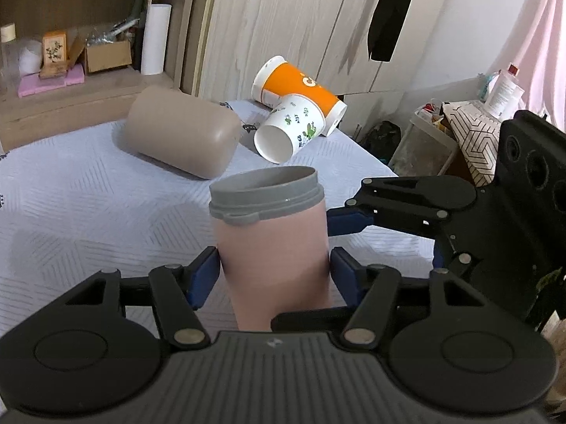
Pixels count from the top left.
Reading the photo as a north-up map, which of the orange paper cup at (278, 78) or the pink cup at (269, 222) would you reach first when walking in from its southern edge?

the pink cup

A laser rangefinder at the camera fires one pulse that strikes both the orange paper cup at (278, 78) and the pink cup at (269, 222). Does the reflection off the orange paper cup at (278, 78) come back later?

yes

